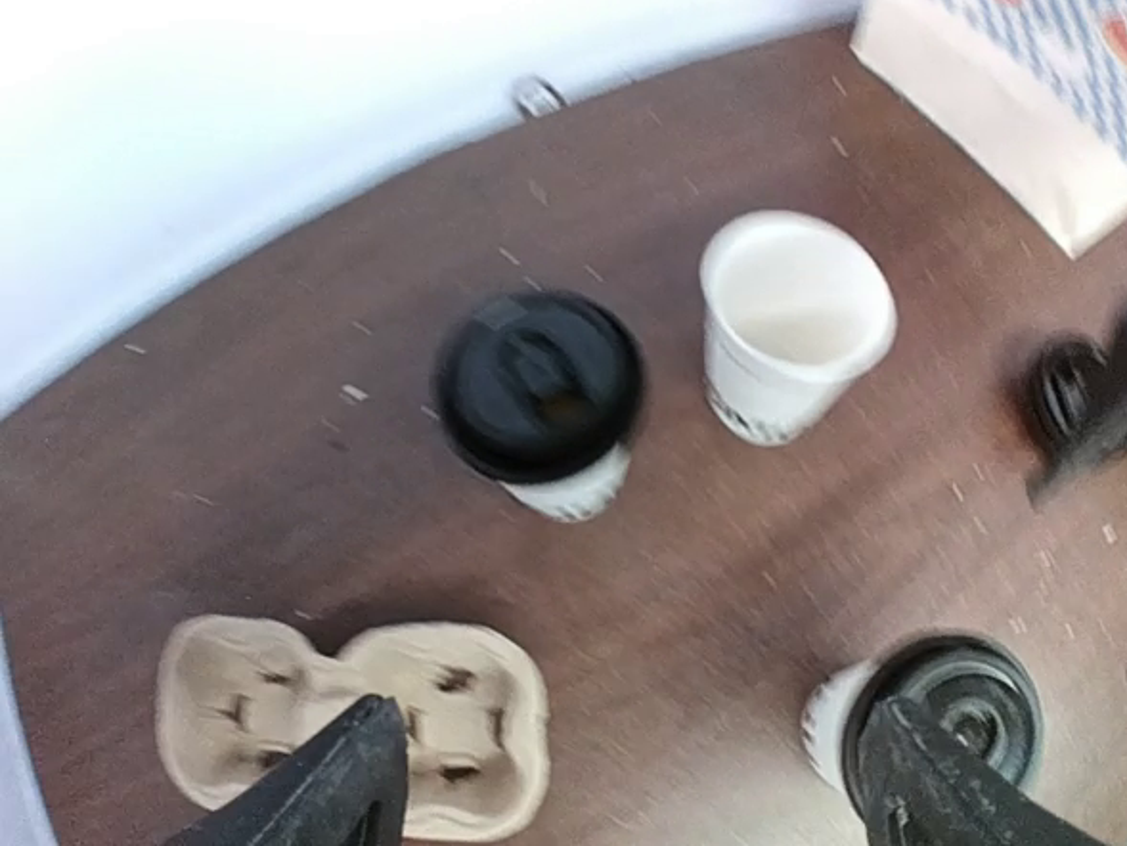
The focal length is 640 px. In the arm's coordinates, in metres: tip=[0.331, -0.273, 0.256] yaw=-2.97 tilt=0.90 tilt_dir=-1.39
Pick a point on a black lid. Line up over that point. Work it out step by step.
Black lid: at (538, 385)
Going straight down, the gripper lands at: (637, 721)
Offset right in the picture ≈ -0.041 m
Offset up in the picture ≈ 0.128 m
Picture right, in the arm's axes = (cos(yaw), sin(yaw)) = (cos(-2.97), sin(-2.97)) = (-0.985, -0.171)
Picture up, in the arm's axes = (-sin(yaw), cos(yaw)) = (0.171, -0.985)
Move = offset right × picture right + offset up × picture up = -0.041 × (-0.985, -0.171) + 0.128 × (0.171, -0.985) = (0.062, -0.119) m
Target = tip + move = (0.331, -0.273) + (0.062, -0.119) = (0.393, -0.392) m
Distance to move = √(0.062² + (-0.119)²) = 0.134 m
Lined up before moving (within 0.02 m)? 0.134 ≥ 0.02, so no
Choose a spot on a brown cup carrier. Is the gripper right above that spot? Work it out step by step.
Brown cup carrier: at (249, 691)
Going straight down, the gripper lands at: (637, 721)
Offset right in the picture ≈ -0.224 m
Offset up in the picture ≈ -0.006 m (measured in the arm's xy plane; from this camera angle, the point appears above the landing spot)
Picture right, in the arm's axes = (cos(yaw), sin(yaw)) = (cos(-2.97), sin(-2.97)) = (-0.985, -0.171)
Picture up, in the arm's axes = (-sin(yaw), cos(yaw)) = (0.171, -0.985)
Move = offset right × picture right + offset up × picture up = -0.224 × (-0.985, -0.171) + (-0.006) × (0.171, -0.985) = (0.220, 0.044) m
Target = tip + move = (0.331, -0.273) + (0.220, 0.044) = (0.551, -0.229) m
Distance to move = √(0.220² + 0.044²) = 0.224 m
Lined up (within 0.02 m)? 0.224 ≥ 0.02, so no
